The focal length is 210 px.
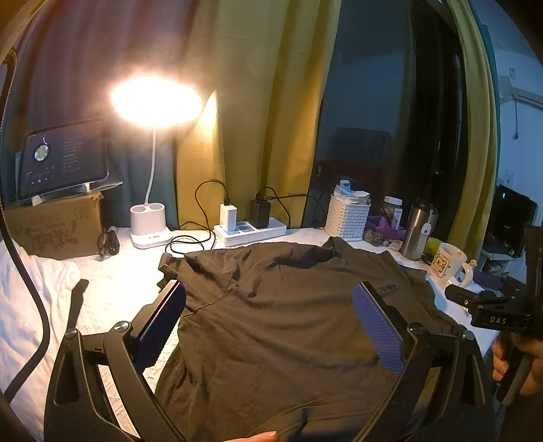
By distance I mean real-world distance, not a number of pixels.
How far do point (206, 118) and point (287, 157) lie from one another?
22.9 centimetres

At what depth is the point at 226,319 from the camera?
26.4 centimetres

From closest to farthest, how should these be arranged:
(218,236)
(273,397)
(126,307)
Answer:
1. (273,397)
2. (126,307)
3. (218,236)

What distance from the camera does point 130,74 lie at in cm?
26.2

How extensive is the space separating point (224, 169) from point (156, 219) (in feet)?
0.658

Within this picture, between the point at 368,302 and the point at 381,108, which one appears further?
the point at 381,108

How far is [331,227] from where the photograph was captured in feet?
1.959

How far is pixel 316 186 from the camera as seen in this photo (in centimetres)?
57.5

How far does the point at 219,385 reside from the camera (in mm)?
176

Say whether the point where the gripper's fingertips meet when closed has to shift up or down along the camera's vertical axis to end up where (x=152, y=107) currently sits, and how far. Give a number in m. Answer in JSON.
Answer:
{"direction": "up", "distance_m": 0.268}

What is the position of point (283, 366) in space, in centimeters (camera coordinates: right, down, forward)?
(1.5, 17.3, 21.2)

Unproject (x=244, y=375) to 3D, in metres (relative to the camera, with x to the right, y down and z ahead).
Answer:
(-0.031, 0.175, 0.195)

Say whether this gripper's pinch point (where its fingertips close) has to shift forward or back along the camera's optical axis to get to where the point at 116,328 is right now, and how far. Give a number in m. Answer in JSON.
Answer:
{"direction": "back", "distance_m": 0.071}

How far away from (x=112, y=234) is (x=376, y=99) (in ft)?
3.192

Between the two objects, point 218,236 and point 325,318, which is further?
point 218,236

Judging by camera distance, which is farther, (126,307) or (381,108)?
(381,108)

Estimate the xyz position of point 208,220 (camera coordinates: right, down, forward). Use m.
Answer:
(-0.160, -0.011, 0.522)

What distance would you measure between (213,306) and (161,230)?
0.279 metres

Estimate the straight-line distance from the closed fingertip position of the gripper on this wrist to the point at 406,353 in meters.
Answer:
0.093

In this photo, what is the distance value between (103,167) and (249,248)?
38.0 cm

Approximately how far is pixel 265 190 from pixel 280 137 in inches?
5.77

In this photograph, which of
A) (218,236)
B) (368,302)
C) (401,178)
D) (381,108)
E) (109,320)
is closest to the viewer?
(368,302)

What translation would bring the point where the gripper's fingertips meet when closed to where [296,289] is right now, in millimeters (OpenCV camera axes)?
(45, 81, 228)

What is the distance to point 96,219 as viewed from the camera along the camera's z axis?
12.21 inches

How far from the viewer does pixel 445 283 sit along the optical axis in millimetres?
380

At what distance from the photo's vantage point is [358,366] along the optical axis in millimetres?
212

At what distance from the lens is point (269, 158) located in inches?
20.35
